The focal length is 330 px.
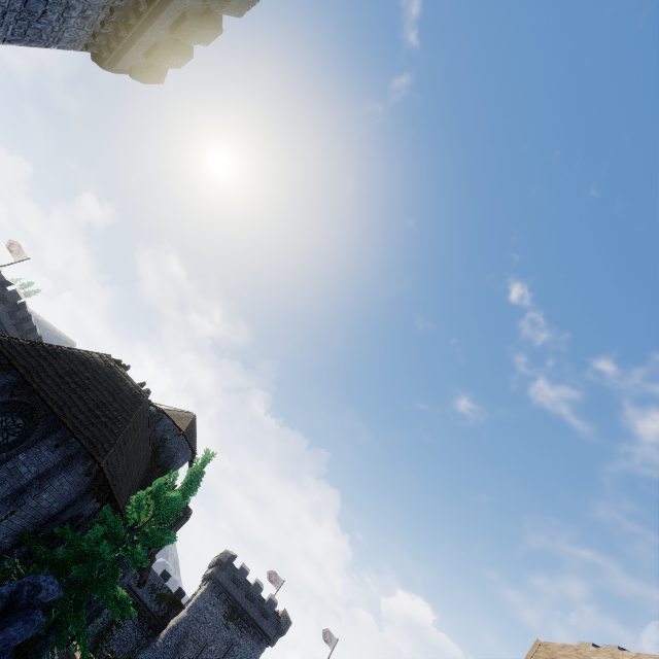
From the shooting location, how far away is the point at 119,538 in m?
13.4

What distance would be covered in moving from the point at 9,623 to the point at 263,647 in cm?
4125

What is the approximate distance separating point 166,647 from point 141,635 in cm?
473

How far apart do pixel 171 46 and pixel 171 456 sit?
2518cm

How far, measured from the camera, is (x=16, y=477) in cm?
1106

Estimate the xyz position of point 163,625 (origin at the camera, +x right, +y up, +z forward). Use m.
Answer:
(-19.43, -34.59, 38.50)

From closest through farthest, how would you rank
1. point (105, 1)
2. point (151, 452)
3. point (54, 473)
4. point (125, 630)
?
1. point (54, 473)
2. point (105, 1)
3. point (151, 452)
4. point (125, 630)

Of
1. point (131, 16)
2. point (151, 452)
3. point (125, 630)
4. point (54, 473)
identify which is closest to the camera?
point (54, 473)

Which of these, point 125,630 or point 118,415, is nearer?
point 118,415

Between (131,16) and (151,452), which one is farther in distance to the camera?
(151,452)

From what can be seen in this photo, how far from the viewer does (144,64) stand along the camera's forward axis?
55.3 feet

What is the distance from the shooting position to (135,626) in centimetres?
3800

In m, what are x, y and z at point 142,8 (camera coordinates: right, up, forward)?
(-7.27, 12.47, 12.81)

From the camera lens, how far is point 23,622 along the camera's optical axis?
939cm

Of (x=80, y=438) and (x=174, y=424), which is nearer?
(x=80, y=438)

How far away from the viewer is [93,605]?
18.1 metres

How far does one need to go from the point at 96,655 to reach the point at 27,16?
178 feet

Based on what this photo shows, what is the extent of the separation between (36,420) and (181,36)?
17.1 metres

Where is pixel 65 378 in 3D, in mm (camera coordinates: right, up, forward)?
(-10971, -2032, 13688)

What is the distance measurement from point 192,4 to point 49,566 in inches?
874

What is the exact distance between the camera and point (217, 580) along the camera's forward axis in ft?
133

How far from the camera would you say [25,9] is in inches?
460

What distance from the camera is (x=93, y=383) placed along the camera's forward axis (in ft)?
47.2
